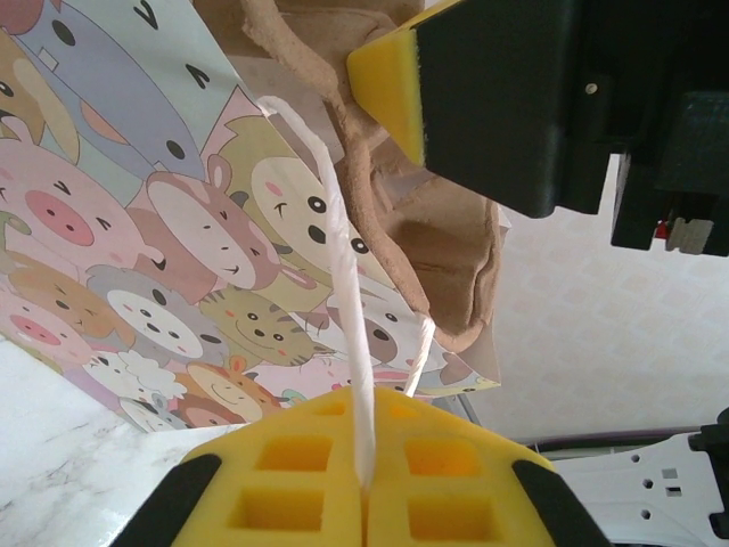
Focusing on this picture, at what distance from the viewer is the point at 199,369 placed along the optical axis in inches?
8.79

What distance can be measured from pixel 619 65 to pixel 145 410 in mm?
312

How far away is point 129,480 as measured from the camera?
30.8cm

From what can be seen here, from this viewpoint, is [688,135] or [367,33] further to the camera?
[367,33]

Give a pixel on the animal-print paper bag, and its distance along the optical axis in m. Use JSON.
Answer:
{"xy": [125, 217], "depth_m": 0.150}

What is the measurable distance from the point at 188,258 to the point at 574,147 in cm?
12.7

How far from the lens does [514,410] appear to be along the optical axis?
29.41 inches

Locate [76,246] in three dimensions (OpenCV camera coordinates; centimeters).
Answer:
(-11.0, -1.0, 17.0)

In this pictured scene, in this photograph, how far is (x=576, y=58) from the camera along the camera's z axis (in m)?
0.090

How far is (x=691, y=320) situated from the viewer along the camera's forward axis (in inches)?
22.21

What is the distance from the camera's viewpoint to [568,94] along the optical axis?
9.4cm

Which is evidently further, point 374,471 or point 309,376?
point 309,376

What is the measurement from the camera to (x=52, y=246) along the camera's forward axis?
0.573ft

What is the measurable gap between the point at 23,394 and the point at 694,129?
345 millimetres

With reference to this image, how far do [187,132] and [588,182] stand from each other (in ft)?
0.336

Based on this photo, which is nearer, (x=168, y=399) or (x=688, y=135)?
(x=688, y=135)

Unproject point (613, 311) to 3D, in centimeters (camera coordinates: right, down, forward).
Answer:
(33.8, 5.4, 59.8)

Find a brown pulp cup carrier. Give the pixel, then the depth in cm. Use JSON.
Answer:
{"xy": [427, 228], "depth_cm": 20.5}

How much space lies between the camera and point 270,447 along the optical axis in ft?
0.227
